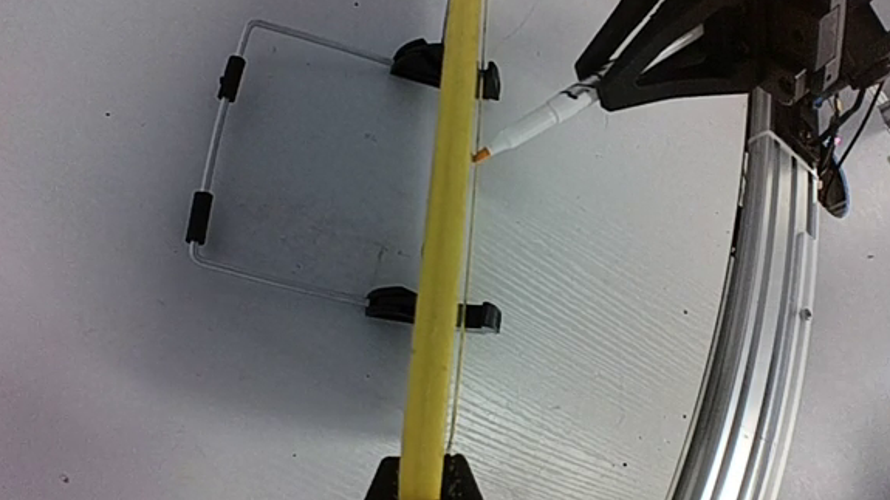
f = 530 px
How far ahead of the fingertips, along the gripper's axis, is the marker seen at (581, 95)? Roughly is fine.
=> I'd say 13 centimetres.
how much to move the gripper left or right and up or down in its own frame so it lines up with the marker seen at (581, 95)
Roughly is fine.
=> You'd move 6 centimetres to the right and 4 centimetres up.
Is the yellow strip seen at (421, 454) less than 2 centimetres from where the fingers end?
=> No.
